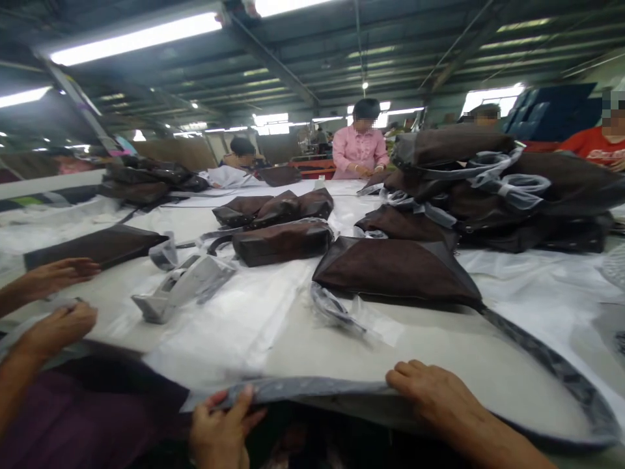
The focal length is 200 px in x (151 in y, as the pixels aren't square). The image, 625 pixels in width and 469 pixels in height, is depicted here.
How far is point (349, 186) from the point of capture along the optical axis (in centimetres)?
147.8

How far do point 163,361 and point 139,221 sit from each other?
41.12 inches

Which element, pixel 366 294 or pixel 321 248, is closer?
pixel 366 294

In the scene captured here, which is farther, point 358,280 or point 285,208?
point 285,208

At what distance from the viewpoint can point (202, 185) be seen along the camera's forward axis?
5.185ft

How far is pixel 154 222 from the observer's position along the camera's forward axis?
41.83 inches

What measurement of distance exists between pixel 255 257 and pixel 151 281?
13.78 inches

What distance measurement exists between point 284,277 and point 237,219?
0.45m

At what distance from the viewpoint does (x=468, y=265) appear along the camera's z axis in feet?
1.84

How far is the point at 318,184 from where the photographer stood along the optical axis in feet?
4.62

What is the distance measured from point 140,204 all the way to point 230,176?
0.61 meters

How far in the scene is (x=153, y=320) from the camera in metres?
0.47

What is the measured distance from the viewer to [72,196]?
119.9 cm

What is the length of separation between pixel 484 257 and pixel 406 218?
0.26 meters

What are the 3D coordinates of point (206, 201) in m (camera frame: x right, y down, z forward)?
(-0.717, -0.294, 1.363)

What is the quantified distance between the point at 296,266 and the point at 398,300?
29.0cm

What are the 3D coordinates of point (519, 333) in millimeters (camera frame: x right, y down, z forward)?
(367, 233, 366)

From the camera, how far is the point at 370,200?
1.14m

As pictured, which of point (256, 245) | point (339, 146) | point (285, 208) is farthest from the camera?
point (339, 146)

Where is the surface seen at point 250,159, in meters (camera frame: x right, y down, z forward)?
(-0.507, -0.809, 1.651)

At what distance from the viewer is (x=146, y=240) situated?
783 millimetres

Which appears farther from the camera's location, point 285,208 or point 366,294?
point 285,208

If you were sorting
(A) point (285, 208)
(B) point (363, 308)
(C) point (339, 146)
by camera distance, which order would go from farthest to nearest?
1. (C) point (339, 146)
2. (A) point (285, 208)
3. (B) point (363, 308)
